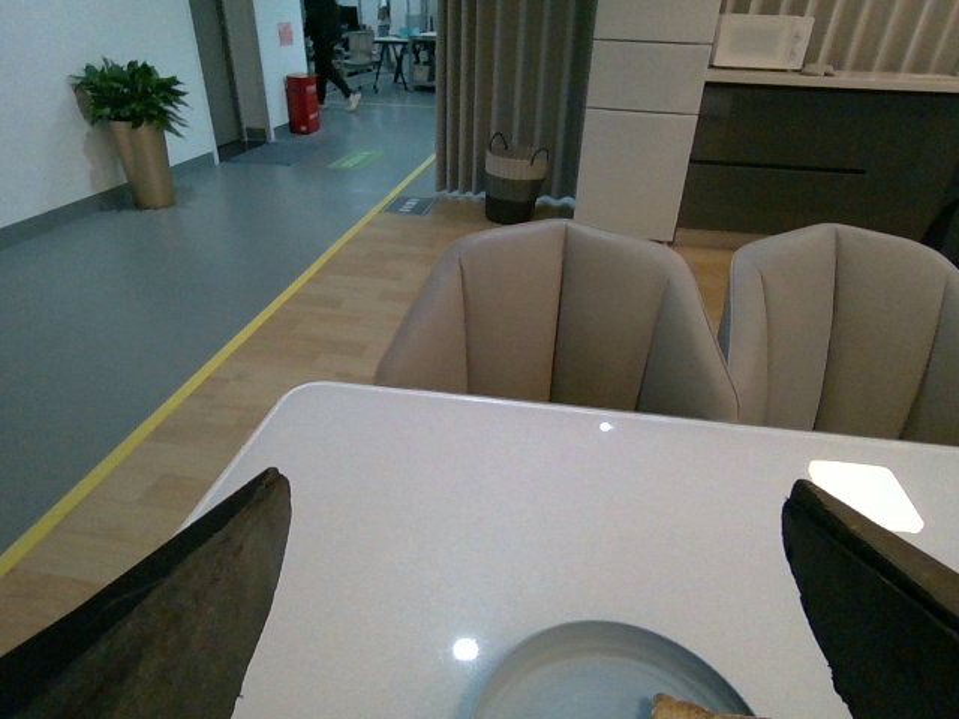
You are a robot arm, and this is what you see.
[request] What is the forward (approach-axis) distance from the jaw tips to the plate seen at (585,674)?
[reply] 0.192 meters
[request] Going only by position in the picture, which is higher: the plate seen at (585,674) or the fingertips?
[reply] the fingertips
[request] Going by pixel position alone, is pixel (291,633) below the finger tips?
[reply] yes
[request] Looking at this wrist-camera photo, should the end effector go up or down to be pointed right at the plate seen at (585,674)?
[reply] down
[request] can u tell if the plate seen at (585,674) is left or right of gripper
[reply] right
